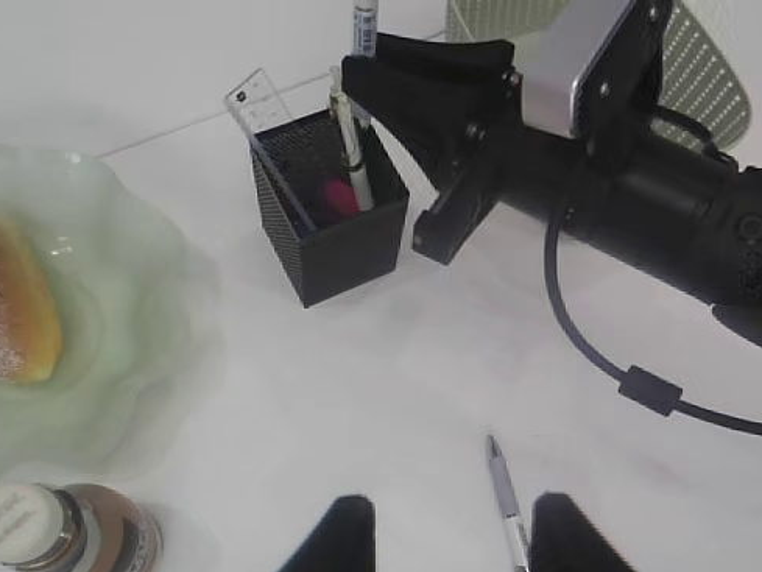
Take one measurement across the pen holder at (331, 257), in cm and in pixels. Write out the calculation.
True size ≈ 12.0 cm
Edge pixels: (296, 120), (367, 281)
Size in pixels = √((367 - 296)² + (281 - 120)²) = 176 px
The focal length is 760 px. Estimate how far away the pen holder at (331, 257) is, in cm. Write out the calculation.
Depth = focal length × true size / size in pixels = 760 × 12.0 / 176 = 51.8 cm
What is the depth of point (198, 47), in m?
0.589
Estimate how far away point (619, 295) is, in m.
0.571
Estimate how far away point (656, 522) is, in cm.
51.7
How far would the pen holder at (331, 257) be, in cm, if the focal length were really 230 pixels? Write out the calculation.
Depth = focal length × true size / size in pixels = 230 × 12.0 / 176 = 15.7 cm
